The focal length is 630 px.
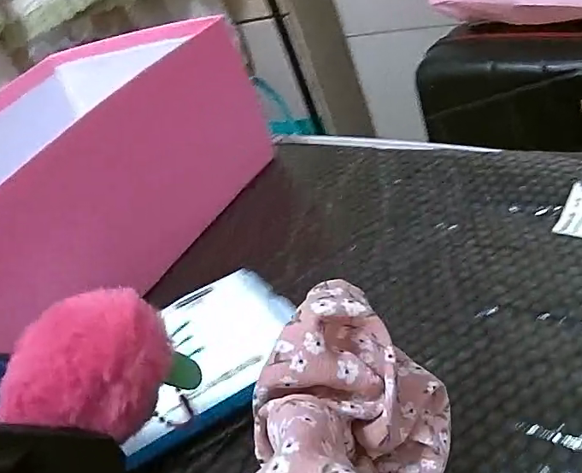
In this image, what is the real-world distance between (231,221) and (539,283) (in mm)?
198

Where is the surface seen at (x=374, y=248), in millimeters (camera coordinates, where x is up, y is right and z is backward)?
(-6, 43, -328)

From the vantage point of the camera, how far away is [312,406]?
130mm

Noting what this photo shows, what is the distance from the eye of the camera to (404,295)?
0.290m

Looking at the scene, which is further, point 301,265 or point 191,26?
point 191,26

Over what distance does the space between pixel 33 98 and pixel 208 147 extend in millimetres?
206

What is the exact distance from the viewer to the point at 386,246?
12.85 inches

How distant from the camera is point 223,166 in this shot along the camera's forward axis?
400 millimetres

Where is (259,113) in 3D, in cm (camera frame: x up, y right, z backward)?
(8.3, -2.1, -42.1)

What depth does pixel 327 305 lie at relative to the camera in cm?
14.6

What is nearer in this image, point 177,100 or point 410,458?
point 410,458

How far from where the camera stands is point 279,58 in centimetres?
139.2

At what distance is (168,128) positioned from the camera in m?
0.358

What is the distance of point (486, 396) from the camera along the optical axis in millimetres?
227

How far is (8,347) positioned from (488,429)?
0.219 metres

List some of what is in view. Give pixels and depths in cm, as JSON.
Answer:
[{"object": "pink floral fabric scrunchie", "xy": [345, 415], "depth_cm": 13.2}, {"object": "black suitcase", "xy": [542, 82], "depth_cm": 80.3}]

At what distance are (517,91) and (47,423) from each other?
81.5cm

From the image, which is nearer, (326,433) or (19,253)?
(326,433)
